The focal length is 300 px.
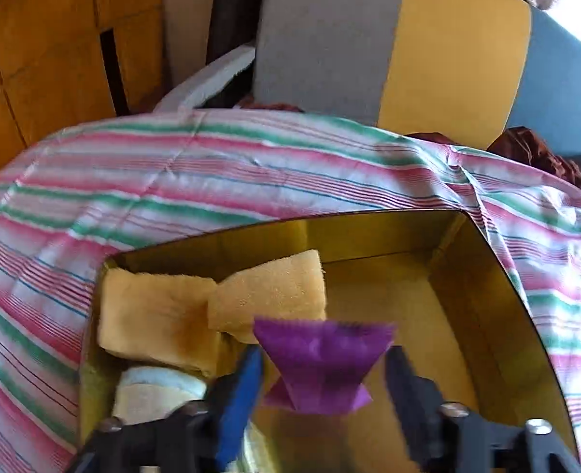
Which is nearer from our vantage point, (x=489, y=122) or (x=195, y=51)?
(x=489, y=122)

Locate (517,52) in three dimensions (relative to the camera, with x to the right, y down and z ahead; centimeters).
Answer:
(60.0, -55.0, 52.7)

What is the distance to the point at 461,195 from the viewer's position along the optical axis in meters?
0.278

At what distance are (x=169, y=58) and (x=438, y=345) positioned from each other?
1376 mm

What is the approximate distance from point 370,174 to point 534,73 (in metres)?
0.766

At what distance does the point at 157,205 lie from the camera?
11.17 inches

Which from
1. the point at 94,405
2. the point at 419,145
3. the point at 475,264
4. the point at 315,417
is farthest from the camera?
the point at 419,145

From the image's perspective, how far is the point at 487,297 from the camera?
180mm

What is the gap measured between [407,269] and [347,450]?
0.488 feet

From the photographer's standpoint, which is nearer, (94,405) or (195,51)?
(94,405)

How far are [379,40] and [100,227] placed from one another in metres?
0.770

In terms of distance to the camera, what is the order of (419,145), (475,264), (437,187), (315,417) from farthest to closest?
(419,145) > (437,187) > (475,264) > (315,417)

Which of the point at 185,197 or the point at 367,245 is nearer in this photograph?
the point at 367,245

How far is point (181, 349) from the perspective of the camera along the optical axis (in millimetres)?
151

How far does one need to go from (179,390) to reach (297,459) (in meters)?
0.081

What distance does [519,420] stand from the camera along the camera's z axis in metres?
0.134

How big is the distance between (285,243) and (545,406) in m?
0.216

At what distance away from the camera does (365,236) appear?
0.707 ft

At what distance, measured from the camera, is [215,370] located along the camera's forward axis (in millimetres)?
160

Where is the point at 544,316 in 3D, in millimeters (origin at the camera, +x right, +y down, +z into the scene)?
(237, 67, 195)

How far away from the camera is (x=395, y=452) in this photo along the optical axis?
5.47 inches

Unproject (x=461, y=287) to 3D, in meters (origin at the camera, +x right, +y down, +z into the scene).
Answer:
(0.138, 0.038, 0.209)

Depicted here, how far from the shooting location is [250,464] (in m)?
0.089
